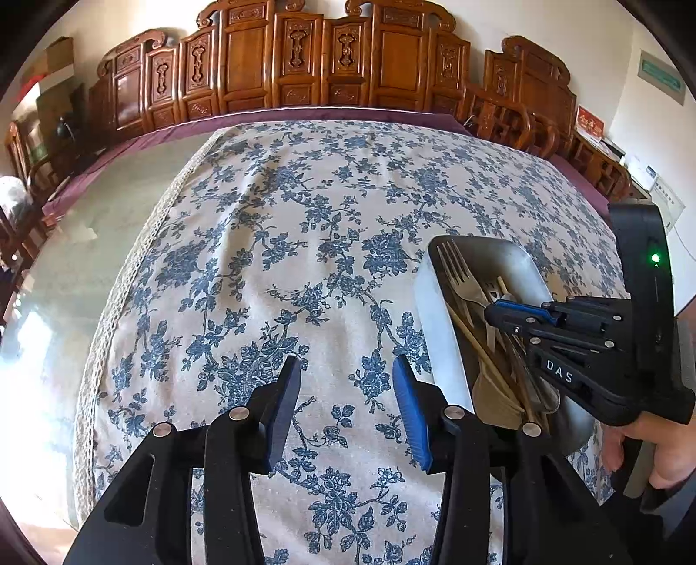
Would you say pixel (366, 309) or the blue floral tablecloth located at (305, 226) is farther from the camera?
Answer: Looks like the blue floral tablecloth located at (305, 226).
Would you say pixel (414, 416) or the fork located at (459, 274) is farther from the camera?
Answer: Looks like the fork located at (459, 274).
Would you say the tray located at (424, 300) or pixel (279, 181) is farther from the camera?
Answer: Looks like pixel (279, 181).
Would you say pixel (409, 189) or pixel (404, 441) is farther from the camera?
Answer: Looks like pixel (409, 189).
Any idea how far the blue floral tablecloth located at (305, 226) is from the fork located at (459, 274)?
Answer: Roughly 17.9 cm in a straight line.
